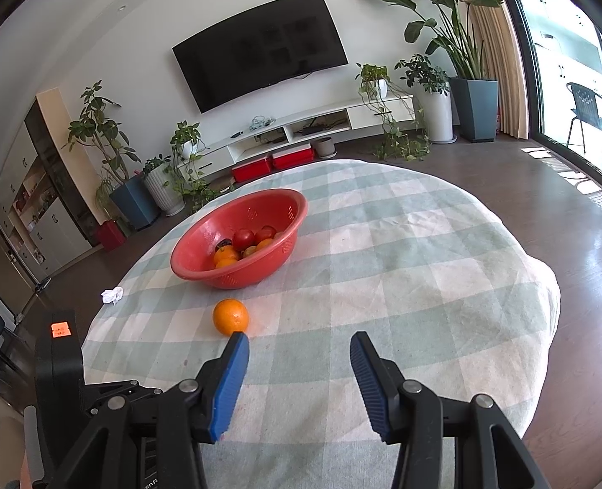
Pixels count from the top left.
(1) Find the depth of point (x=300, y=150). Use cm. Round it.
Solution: 208
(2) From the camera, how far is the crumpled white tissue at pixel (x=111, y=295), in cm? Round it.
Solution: 38
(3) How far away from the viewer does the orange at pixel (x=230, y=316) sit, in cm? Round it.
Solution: 24
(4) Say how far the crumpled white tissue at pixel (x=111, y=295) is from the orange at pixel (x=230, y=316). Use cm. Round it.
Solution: 33
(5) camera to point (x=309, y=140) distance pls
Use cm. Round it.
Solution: 207
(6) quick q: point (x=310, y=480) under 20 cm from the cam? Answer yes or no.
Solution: yes
